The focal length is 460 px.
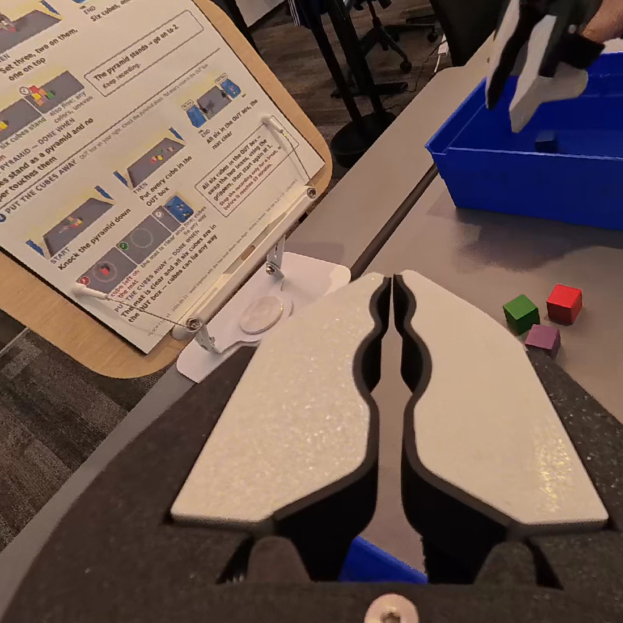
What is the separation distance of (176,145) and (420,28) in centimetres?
312.2

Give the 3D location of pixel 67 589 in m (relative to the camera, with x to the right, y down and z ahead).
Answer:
(-0.028, 0.034, 0.063)

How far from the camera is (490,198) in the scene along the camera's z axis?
54.0 cm

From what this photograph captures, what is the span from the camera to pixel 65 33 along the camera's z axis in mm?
427

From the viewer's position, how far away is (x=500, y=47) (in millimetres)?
381

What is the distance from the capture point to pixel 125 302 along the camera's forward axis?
16.95 inches

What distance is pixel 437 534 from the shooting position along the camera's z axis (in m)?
0.07

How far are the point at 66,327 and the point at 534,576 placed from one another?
1.385ft

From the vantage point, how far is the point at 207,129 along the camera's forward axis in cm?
47.4

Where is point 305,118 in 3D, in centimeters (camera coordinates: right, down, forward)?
(0.1, -22.1, 52.9)

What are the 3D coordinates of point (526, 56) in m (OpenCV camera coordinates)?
(0.199, -0.234, 0.382)

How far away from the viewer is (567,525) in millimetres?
58

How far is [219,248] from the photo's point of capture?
0.47 m

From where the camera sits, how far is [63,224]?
0.41 metres
